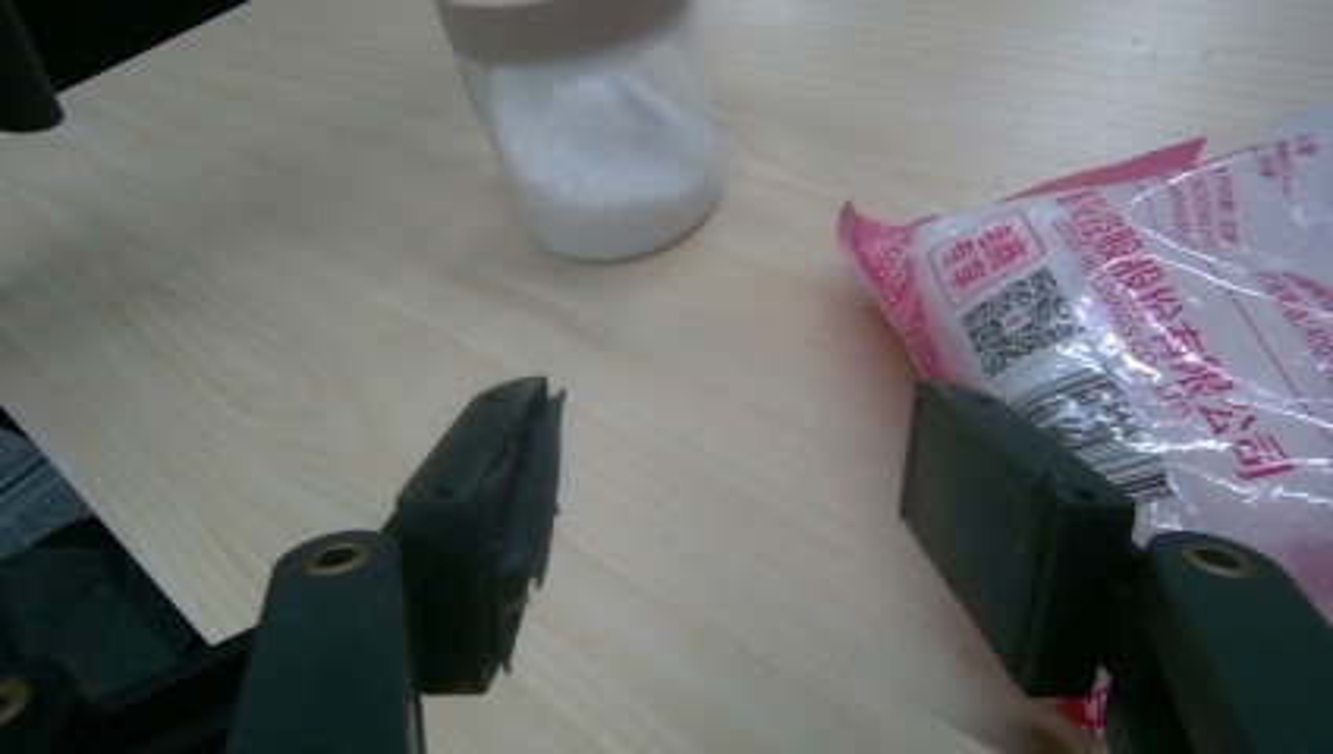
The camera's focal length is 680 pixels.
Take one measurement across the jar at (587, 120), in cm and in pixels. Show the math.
Physical size ≈ 7.2 cm
Opposite edges: (490, 136), (708, 102)
Size in the image = sqrt((708 - 490)^2 + (136 - 102)^2) = 221 px
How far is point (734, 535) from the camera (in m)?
0.17
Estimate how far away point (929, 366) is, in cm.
17.5
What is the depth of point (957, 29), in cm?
31.6
